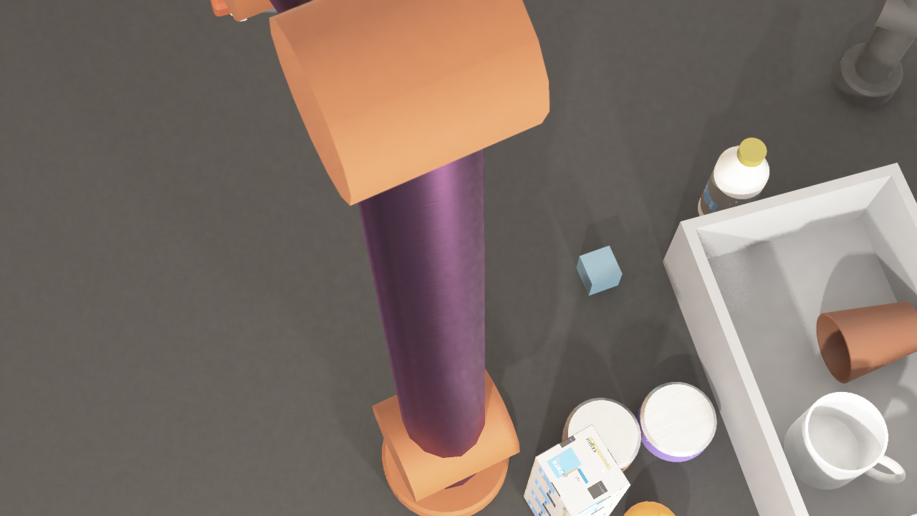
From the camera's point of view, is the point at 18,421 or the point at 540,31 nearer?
the point at 18,421

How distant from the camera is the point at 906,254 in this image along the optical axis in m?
1.377

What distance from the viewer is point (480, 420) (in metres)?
1.147

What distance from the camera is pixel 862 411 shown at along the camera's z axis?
4.311 feet

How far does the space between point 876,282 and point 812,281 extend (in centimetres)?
7.6

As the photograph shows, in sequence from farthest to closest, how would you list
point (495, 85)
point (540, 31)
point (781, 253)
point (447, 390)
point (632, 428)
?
point (540, 31) → point (781, 253) → point (632, 428) → point (447, 390) → point (495, 85)

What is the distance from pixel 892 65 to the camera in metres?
1.466

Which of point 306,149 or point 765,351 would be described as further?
point 306,149

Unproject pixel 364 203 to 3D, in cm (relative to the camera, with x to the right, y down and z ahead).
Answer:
(-5.7, -3.3, 73.7)

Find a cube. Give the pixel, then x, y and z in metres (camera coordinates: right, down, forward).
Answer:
(599,270), at (0.163, 0.015, 1.405)

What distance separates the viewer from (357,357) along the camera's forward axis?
4.603 feet

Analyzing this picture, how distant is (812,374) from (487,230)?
0.414 meters

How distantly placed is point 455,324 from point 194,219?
67.0cm

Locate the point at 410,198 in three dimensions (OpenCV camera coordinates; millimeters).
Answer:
(-27, -34, 698)

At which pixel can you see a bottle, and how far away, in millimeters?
[736, 178], 1353 millimeters

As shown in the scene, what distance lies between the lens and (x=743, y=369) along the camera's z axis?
1.277 metres

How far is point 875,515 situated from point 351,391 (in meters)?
0.598

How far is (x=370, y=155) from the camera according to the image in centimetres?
60.9

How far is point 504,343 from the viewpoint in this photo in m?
1.411
